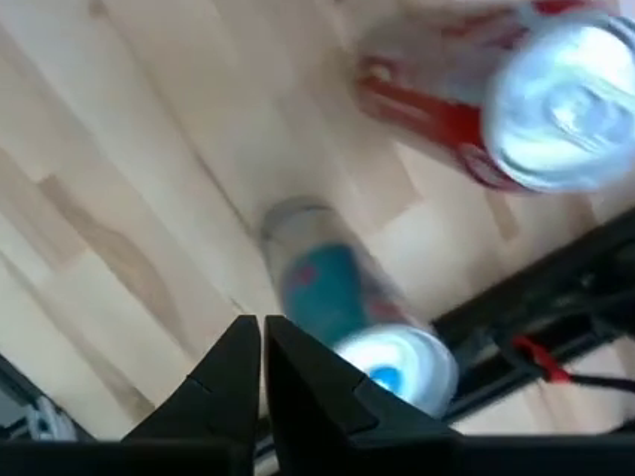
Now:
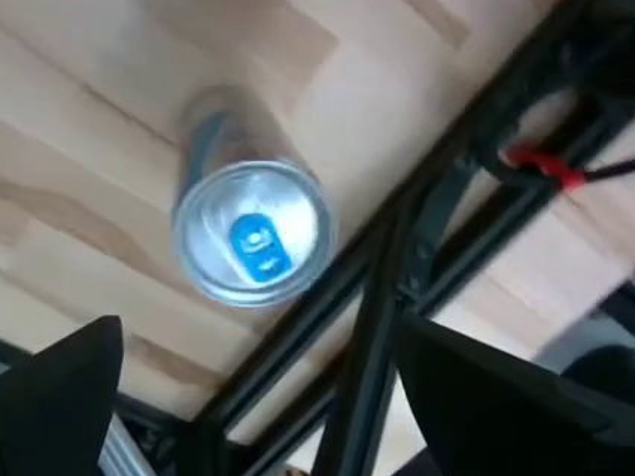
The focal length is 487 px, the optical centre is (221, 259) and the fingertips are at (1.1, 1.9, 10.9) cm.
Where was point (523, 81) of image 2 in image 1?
[549, 288]
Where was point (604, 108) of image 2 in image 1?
[596, 328]
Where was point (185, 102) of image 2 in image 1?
[277, 200]
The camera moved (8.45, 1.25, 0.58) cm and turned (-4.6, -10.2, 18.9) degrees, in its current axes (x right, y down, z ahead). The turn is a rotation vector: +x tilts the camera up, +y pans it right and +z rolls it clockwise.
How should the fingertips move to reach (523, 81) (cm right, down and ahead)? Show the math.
In image 1: (549, 288)
Lens distortion: small
Without the rotation = (549, 288) rotated by (4.6, 10.2, -18.9) degrees = (679, 110)
Shift in x = 679 − 523 = 156 px
Pixels from centre = 679 − 221 = 458 px
Depth = (focal length × move right − pixels from centre × move ahead) / shift = (487 × 8.45 − 458 × 0.58) / 156 = (4115.15 − 265.64) / 156 = 3849.51 / 156 = 24.7 cm
Right of the camera ≈ 15.6 cm
Down from the camera ≈ -9.2 cm
From the fingertips = (right, down, depth) − fingertips = (15.6, -9.2, 24.7) − (1.1, 1.9, 10.9) = (14.5, -11.1, 13.8) cm
If I closed now, would that point be between the fingertips? no
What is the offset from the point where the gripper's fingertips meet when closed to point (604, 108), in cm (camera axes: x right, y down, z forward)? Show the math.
In image 1: (596, 328)
Lens distortion: small
Without the rotation = (596, 328) rotated by (4.6, 10.2, -18.9) degrees = (754, 134)
Shift in x = 754 − 604 = 150 px
Pixels from centre = 754 − 221 = 533 px
Depth = (focal length × move right − pixels from centre × move ahead) / shift = (487 × 8.45 − 533 × 0.58) / 150 = (4115.15 − 309.14) / 150 = 3806.01 / 150 = 25.4 cm
Right of the camera ≈ 20.3 cm
Down from the camera ≈ -8.0 cm
From the fingertips = (right, down, depth) − fingertips = (20.3, -8.0, 25.4) − (1.1, 1.9, 10.9) = (19.2, -9.9, 14.5) cm
If I closed now, would that point be between the fingertips? no
